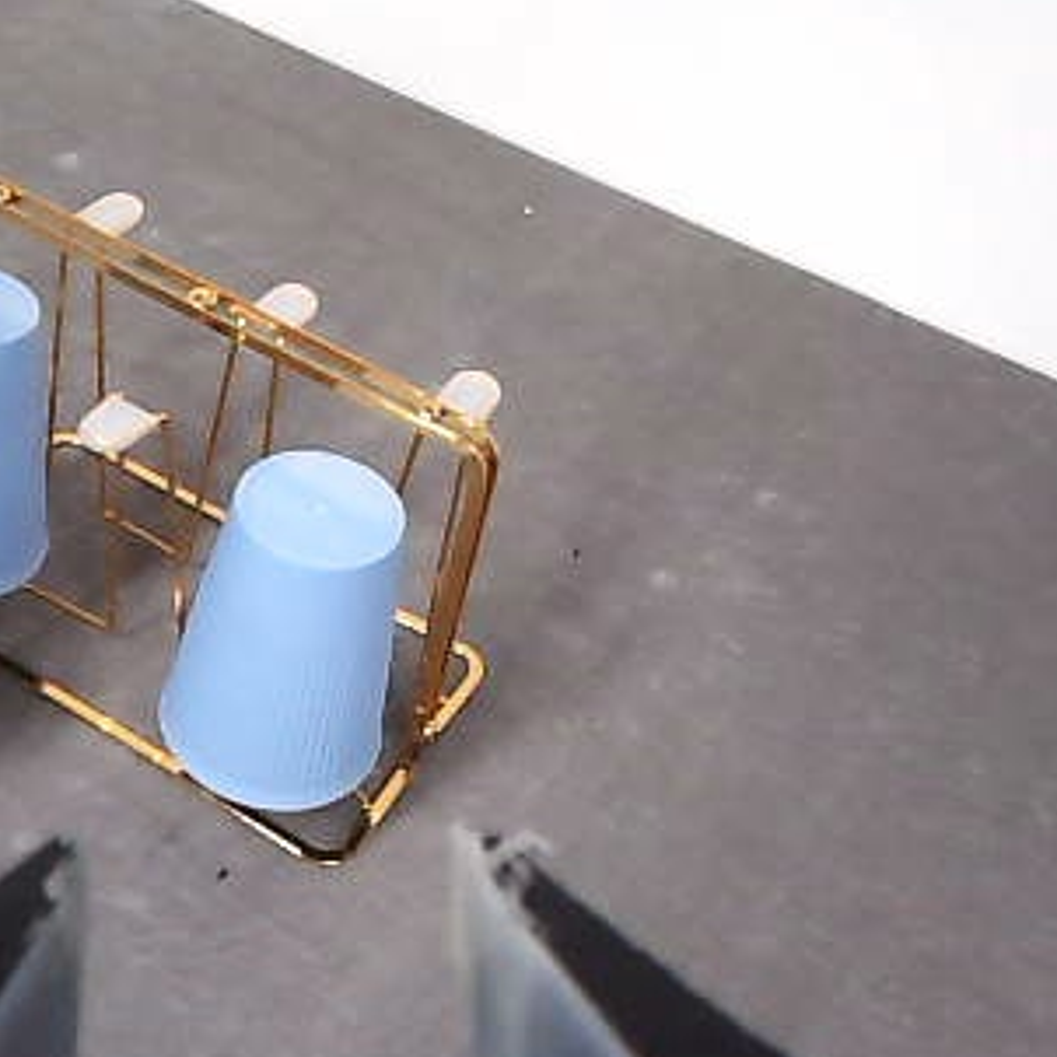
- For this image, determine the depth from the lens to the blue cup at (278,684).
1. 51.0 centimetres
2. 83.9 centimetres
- 1
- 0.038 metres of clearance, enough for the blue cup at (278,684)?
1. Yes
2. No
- 2
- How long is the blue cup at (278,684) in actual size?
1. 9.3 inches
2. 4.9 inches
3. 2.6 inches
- 2
